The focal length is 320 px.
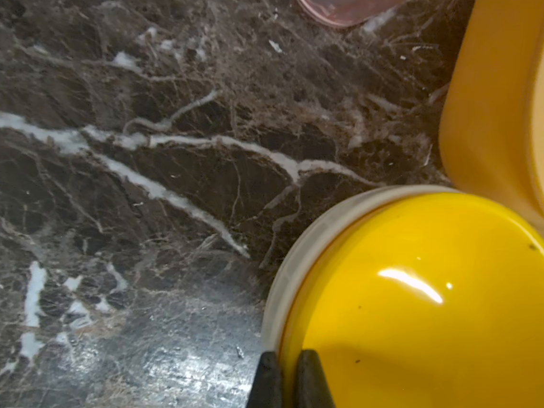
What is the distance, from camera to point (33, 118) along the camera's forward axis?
0.452ft

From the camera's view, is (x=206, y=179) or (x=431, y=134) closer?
(x=206, y=179)

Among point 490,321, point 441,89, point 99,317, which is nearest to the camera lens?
point 490,321

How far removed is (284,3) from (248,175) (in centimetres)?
8.3

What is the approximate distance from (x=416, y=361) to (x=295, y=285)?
7.6 centimetres

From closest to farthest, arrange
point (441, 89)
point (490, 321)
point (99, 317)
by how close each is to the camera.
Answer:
1. point (490, 321)
2. point (99, 317)
3. point (441, 89)

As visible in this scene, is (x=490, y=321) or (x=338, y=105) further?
(x=338, y=105)

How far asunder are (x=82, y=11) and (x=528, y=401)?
0.232m

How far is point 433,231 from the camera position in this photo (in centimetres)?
12.3

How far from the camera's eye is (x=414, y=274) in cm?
13.3

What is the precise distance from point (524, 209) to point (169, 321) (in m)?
0.161

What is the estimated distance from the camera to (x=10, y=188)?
0.454ft

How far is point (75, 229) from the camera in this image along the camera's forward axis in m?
0.145

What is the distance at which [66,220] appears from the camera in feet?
0.472

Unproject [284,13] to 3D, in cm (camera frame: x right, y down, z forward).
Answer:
(0.7, -8.9, 15.6)

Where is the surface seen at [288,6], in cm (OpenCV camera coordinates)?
(0.9, -9.3, 15.6)

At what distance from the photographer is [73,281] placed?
0.481ft

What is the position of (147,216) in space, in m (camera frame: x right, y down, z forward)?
(-0.057, 0.005, 0.151)

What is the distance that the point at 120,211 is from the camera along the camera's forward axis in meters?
0.148

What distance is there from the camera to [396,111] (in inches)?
6.85

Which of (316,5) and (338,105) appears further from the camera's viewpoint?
(338,105)

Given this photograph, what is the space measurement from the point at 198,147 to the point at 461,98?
13.0 centimetres

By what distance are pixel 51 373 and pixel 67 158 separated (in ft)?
0.290
